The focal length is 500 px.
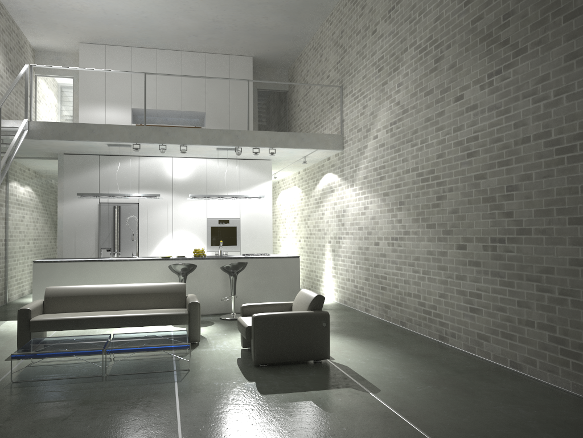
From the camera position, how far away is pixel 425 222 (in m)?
6.71

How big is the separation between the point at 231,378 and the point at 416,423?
189cm

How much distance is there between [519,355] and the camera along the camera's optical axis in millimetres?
4934

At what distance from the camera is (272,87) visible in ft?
46.1

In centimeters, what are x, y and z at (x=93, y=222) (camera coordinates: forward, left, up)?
(1005, 395, -6)

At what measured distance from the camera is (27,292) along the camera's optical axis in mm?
10315

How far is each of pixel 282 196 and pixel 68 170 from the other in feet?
21.2

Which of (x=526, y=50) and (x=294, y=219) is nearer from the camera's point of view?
(x=526, y=50)

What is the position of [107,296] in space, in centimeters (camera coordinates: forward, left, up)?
(668, 243, -102)

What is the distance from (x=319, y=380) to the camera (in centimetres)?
475

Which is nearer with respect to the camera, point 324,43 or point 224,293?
point 224,293

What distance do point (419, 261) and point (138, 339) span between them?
3.75 m

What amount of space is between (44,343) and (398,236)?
4833 mm

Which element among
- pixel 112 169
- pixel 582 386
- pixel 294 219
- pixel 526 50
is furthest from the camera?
pixel 294 219

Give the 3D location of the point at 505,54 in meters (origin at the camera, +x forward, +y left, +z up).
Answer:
(5.14, -2.18, 1.67)

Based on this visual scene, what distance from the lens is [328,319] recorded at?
17.8 ft

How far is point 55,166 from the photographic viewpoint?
10.5 m

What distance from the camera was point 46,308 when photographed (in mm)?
6465

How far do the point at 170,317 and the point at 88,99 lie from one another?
26.0 ft

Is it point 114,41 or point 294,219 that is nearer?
point 114,41

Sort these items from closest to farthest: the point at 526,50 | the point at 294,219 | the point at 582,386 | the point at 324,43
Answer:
the point at 582,386 < the point at 526,50 < the point at 324,43 < the point at 294,219

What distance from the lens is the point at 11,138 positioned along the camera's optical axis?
320 inches

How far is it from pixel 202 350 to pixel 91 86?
8599 mm
